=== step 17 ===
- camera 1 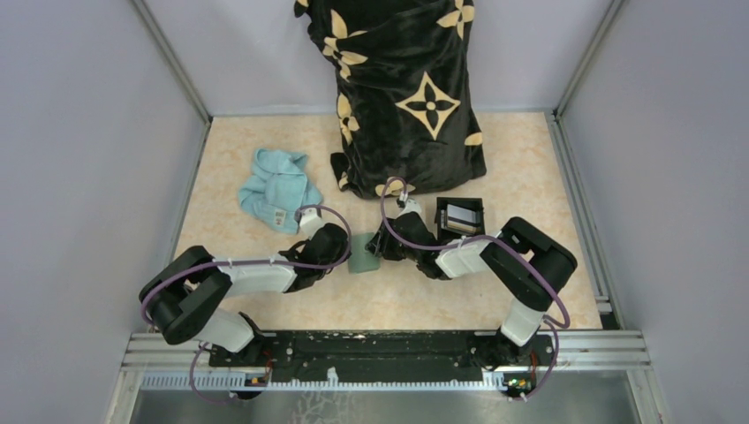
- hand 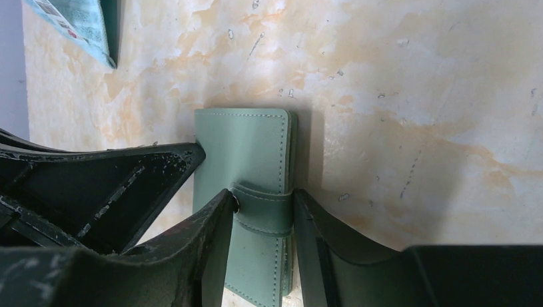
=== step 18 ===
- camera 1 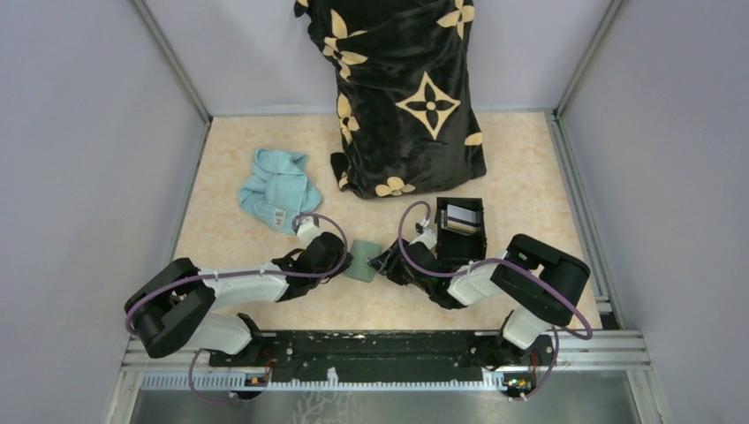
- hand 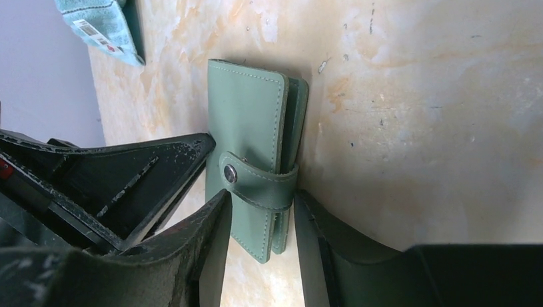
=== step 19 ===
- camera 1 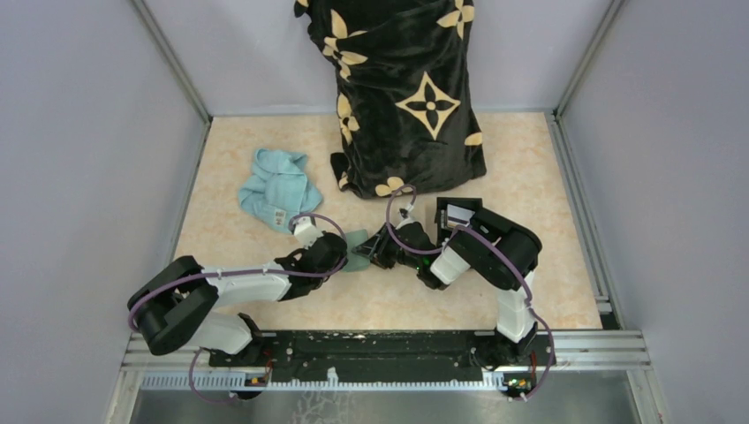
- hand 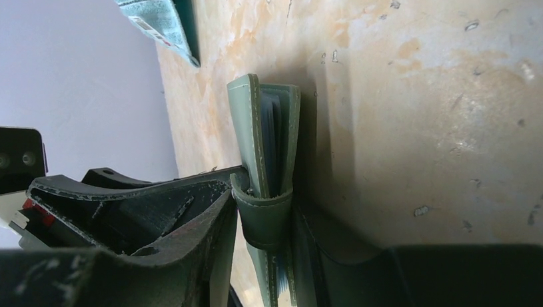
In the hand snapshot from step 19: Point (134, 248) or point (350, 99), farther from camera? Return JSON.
{"value": "point (134, 248)"}
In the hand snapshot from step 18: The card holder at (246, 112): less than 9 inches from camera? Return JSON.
{"value": true}
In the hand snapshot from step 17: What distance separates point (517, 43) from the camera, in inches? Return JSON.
{"value_in": 3.7}
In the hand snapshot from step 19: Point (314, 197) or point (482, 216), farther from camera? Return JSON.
{"value": "point (314, 197)"}
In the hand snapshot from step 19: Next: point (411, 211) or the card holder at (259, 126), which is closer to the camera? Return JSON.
{"value": "point (411, 211)"}
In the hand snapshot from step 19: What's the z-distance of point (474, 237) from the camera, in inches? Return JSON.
{"value_in": 2.8}
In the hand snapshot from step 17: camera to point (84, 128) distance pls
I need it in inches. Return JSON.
{"value_in": 13.2}
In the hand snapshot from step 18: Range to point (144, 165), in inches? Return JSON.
{"value_in": 7.0}
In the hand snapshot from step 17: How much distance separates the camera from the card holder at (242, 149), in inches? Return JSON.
{"value_in": 6.2}
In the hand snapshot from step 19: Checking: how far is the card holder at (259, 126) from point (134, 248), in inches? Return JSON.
{"value_in": 4.5}
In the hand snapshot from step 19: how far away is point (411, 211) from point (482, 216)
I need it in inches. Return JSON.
{"value_in": 0.8}
